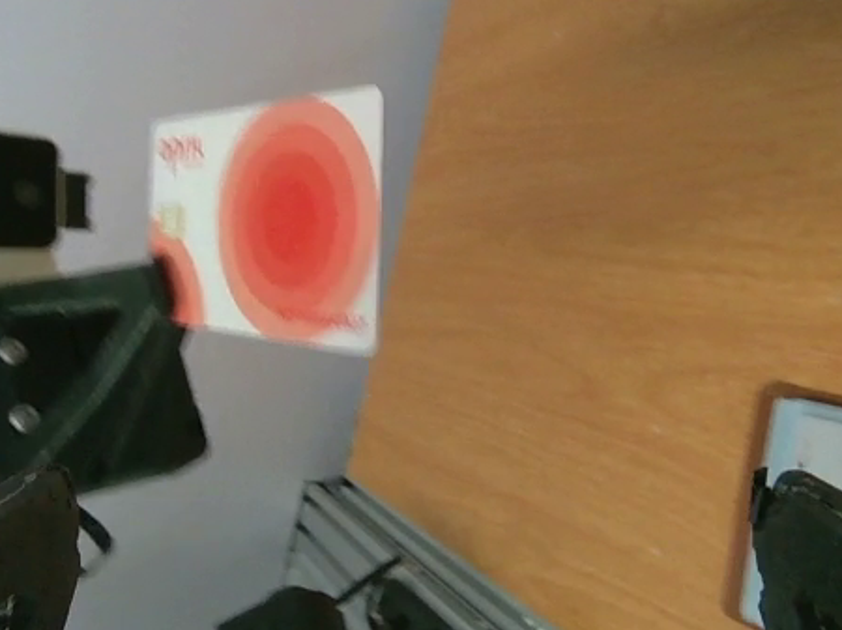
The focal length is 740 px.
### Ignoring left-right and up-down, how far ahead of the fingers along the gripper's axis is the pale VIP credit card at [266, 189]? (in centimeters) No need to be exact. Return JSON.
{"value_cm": 9}

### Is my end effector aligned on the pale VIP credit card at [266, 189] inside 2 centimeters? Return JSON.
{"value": false}

